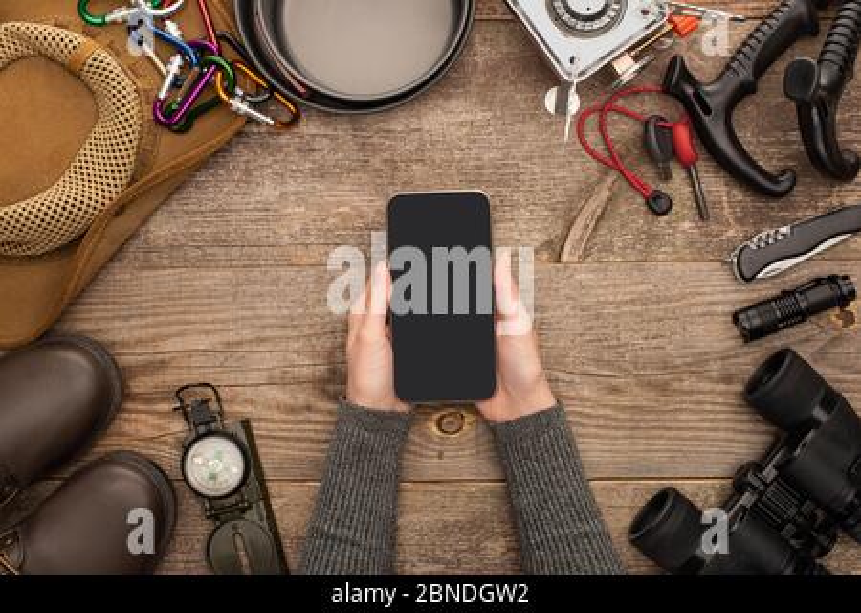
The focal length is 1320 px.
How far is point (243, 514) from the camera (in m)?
0.972
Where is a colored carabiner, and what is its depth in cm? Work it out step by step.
Pixel: (245, 106)
Edge pixels: (217, 77), (293, 123)
Apparent span = √((293 - 217)² + (123 - 77)²) = 89 px
Actual span ≈ 6.4 cm
Distance = focal length × actual span / apparent span = 1320 × 6.4 / 89 = 94.9 cm
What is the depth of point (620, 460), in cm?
98.0
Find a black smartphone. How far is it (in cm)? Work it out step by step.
Pixel: (442, 297)
Edge pixels: (439, 194), (446, 401)
Apparent span = √((446 - 439)² + (401 - 194)²) = 207 px
Actual span ≈ 14.9 cm
Distance = focal length × actual span / apparent span = 1320 × 14.9 / 207 = 95.0 cm
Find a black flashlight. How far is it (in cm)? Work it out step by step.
Pixel: (794, 307)
Edge pixels: (739, 328), (854, 286)
Apparent span = √((854 - 739)² + (328 - 286)²) = 122 px
Actual span ≈ 8.8 cm
Distance = focal length × actual span / apparent span = 1320 × 8.8 / 122 = 95.2 cm
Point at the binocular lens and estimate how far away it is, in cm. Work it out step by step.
Pixel: (787, 389)
Edge pixels: (749, 382), (833, 393)
Apparent span = √((833 - 749)² + (393 - 382)²) = 85 px
Actual span ≈ 6.0 cm
Distance = focal length × actual span / apparent span = 1320 × 6.0 / 85 = 93.2 cm
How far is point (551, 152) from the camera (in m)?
0.979
